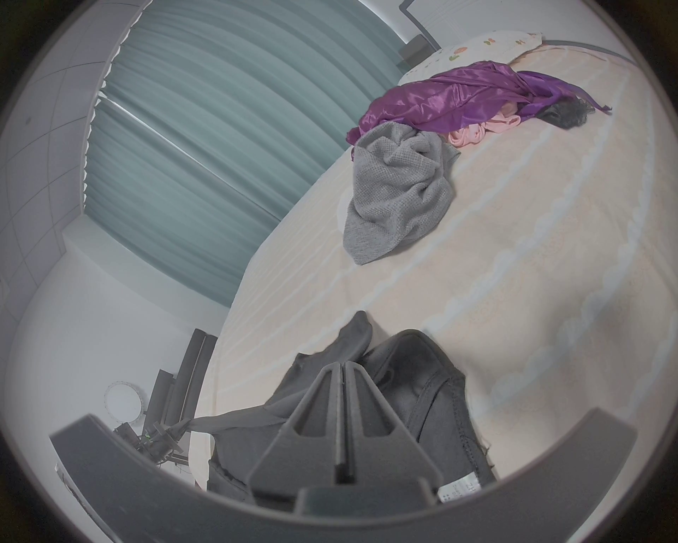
> Less than 0.084 m from the camera: is that where the spot at pixel (352, 349) is?
no
> Compute the depth of the spot at pixel (191, 377) in camera coordinates. In metres, please. Digits only.
1.484
> What's the range from the camera to the spot at pixel (477, 133), in metres? Digits only.
0.200
> Along the viewing direction, how far away is the spot at pixel (432, 252), in metres? Digits only.
0.190
> What distance is the spot at pixel (480, 170) from the camera at, in metres? Digits only.
0.185
> Is the spot at pixel (205, 312) nearer the camera than the spot at pixel (271, 337), or is it the reverse?
spot at pixel (271, 337)
> How far is the spot at pixel (480, 170) from the spot at pixel (477, 133), in metres? Digits only.
0.090
